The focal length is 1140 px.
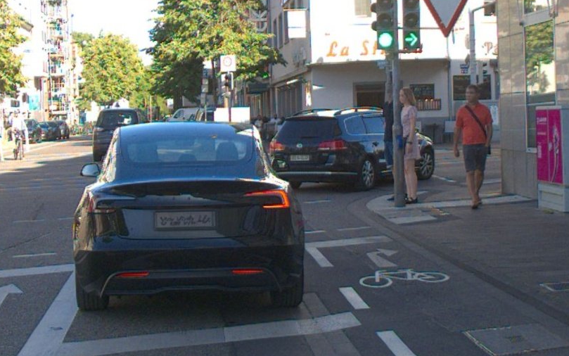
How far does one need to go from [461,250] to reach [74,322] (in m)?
4.52

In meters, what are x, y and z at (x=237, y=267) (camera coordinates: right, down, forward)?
(-0.34, 0.62, 8.23)

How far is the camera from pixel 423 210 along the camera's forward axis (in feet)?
53.0

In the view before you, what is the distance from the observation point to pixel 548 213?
1482cm

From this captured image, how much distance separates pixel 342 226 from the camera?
14.9 m

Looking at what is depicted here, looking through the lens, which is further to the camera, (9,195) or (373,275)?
(9,195)

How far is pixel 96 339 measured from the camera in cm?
798

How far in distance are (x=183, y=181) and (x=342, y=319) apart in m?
1.60

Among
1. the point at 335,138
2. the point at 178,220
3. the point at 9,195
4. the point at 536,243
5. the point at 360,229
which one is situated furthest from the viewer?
the point at 9,195

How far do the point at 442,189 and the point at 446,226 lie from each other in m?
5.77

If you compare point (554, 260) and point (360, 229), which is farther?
point (360, 229)

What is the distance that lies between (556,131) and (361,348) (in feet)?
27.0

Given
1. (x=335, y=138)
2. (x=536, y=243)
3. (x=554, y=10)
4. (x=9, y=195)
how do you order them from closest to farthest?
(x=536, y=243) < (x=554, y=10) < (x=335, y=138) < (x=9, y=195)

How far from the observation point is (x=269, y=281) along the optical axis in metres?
8.30

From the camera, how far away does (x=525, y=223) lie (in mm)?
13876

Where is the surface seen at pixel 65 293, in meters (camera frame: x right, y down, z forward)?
(-1.96, 0.99, 10.12)

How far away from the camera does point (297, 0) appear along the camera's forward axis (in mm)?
51075

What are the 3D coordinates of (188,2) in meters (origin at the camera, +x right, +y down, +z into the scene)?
(-4.17, -7.26, 48.87)

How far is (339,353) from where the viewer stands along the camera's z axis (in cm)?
753

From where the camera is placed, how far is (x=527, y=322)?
8.18 m

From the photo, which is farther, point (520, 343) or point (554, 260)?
point (554, 260)

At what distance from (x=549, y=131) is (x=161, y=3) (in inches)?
1417

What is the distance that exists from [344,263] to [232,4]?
132 feet
